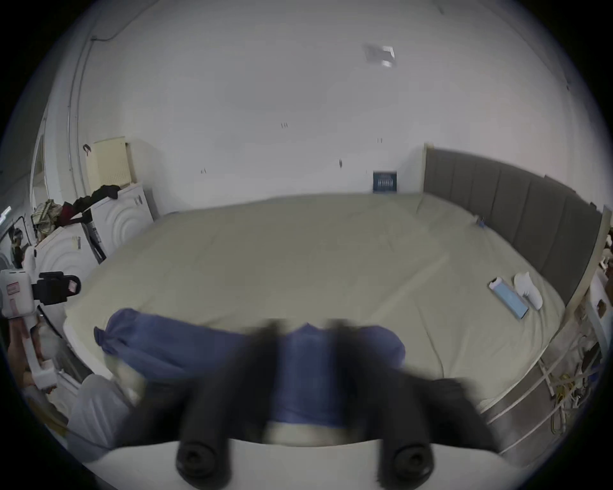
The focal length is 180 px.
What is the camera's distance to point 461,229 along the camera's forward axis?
52.0 cm

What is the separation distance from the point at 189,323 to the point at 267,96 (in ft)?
4.079

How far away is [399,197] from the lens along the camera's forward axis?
3.034 ft

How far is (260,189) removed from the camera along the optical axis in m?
1.195

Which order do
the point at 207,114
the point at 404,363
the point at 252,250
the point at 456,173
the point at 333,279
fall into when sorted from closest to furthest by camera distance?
the point at 404,363, the point at 333,279, the point at 252,250, the point at 456,173, the point at 207,114

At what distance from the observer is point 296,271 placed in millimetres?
466

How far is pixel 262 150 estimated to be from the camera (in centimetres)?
105.9

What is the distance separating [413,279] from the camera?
1.270 feet

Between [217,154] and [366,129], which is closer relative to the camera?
[366,129]

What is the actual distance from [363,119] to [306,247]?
95.6cm

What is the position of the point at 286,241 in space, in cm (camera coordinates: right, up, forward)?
(-6.9, 1.4, 61.0)

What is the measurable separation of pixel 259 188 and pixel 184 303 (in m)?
0.976

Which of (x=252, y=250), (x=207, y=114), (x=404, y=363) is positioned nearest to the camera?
(x=404, y=363)

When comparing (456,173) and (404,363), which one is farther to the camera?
(456,173)

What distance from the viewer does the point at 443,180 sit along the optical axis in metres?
0.789

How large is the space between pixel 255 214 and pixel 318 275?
1.882 ft

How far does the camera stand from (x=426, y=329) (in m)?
0.272

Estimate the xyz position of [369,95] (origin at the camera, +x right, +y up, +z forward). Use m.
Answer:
(0.399, 0.951, 0.843)

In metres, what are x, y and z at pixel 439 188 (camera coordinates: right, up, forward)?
(0.774, 0.332, 0.838)

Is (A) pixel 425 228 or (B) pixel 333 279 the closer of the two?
(B) pixel 333 279

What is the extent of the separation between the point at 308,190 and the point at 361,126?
0.563 metres

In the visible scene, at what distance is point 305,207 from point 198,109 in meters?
1.084

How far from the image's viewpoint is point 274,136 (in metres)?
1.014
